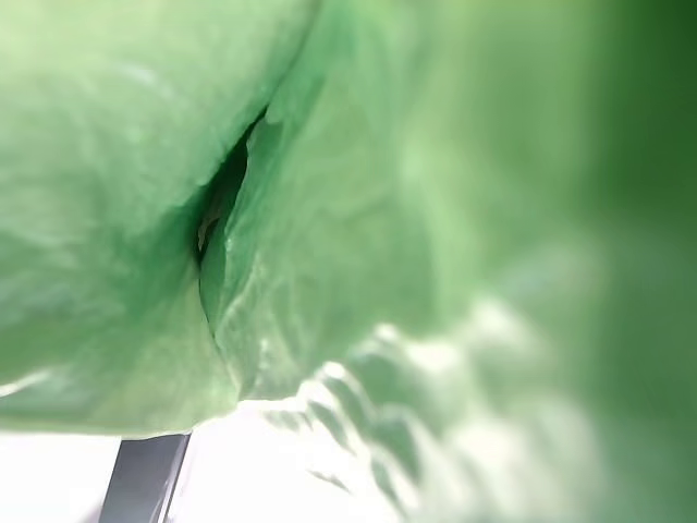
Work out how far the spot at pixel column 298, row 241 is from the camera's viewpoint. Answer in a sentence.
The depth of the spot at pixel column 298, row 241 is 2.1 inches.

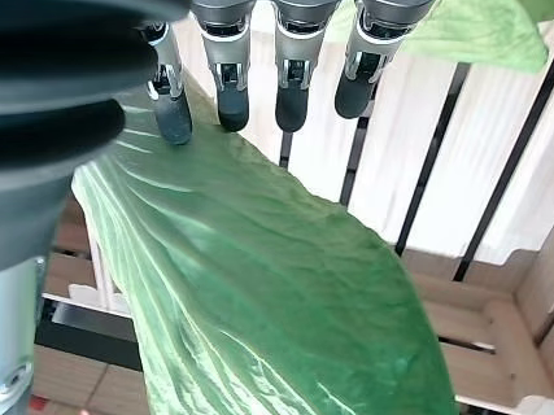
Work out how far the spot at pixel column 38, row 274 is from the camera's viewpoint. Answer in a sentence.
The depth of the spot at pixel column 38, row 274 is 2.8 inches.

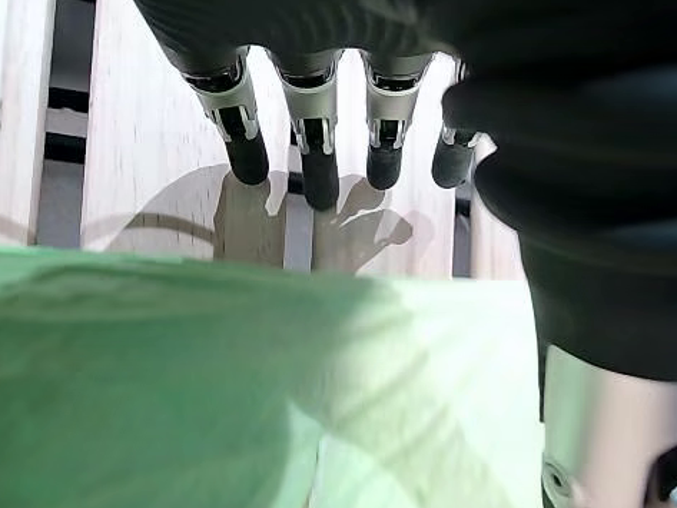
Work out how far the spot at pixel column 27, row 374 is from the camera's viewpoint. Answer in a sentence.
The depth of the spot at pixel column 27, row 374 is 4.4 inches.

